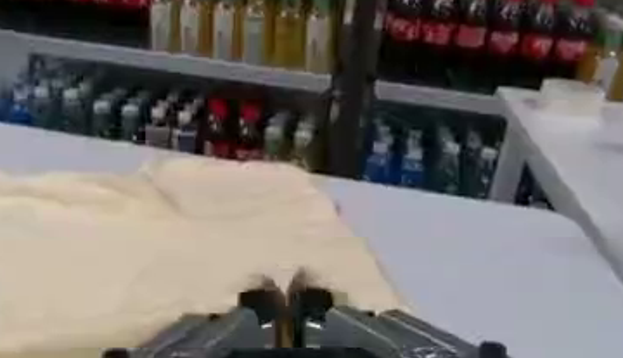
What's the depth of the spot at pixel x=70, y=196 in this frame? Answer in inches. Roughly 18.2 inches.
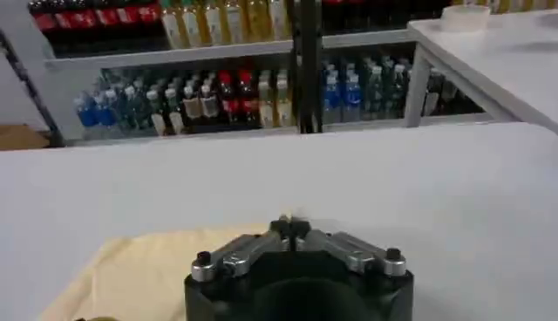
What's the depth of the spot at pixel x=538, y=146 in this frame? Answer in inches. Roughly 11.0 inches.
